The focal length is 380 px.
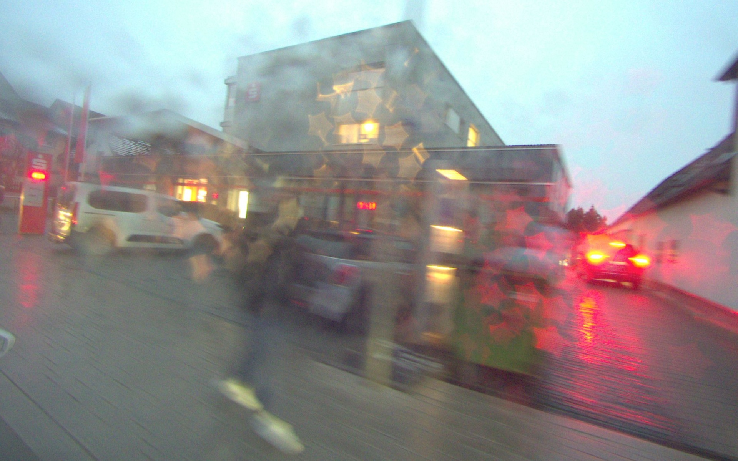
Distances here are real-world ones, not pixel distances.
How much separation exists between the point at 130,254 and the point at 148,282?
402 cm

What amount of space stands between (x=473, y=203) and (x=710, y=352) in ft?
24.2

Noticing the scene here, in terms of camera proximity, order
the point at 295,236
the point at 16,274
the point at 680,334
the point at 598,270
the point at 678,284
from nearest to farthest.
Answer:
the point at 295,236 < the point at 16,274 < the point at 680,334 < the point at 678,284 < the point at 598,270

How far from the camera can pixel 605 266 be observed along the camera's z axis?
14.1 metres

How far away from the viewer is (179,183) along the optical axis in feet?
65.8

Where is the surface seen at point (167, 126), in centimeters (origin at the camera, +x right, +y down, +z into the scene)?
(-892, -484, 1664)

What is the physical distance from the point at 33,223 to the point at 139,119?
19.5 ft

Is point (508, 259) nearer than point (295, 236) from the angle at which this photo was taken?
No

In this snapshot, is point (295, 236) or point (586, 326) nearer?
point (295, 236)

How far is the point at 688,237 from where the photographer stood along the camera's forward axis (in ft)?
38.2

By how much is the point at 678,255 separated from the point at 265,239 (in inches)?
565

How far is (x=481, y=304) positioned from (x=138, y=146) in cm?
3681

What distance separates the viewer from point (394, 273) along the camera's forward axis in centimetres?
359

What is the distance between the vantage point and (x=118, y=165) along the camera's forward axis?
23128mm

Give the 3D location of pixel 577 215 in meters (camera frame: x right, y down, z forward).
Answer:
(26.68, -3.12, 48.80)

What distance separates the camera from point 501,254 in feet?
13.2

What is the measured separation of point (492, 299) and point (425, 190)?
732cm

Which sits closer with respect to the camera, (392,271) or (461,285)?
(392,271)

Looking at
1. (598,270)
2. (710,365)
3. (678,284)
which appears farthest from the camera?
(598,270)

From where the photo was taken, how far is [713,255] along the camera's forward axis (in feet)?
32.0

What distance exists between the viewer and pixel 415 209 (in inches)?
407

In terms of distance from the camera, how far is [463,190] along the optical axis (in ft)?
18.9

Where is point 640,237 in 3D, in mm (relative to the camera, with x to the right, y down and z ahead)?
(12264, -157, 17216)
